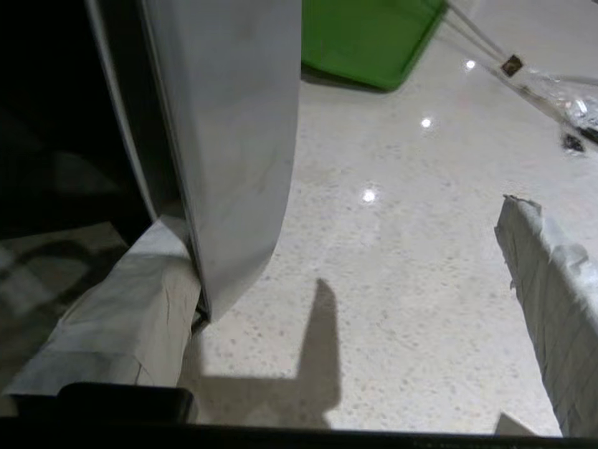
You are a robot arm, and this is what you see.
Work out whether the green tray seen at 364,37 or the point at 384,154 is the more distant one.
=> the green tray seen at 364,37
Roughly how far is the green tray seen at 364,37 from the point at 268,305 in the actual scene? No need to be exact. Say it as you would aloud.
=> twelve inches
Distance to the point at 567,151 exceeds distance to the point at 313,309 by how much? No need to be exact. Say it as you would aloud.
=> five inches
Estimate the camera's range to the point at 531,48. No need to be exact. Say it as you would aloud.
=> eighteen inches
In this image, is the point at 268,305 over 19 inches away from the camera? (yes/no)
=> no
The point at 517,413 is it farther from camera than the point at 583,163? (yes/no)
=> no
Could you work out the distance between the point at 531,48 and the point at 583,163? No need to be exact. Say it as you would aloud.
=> seven inches
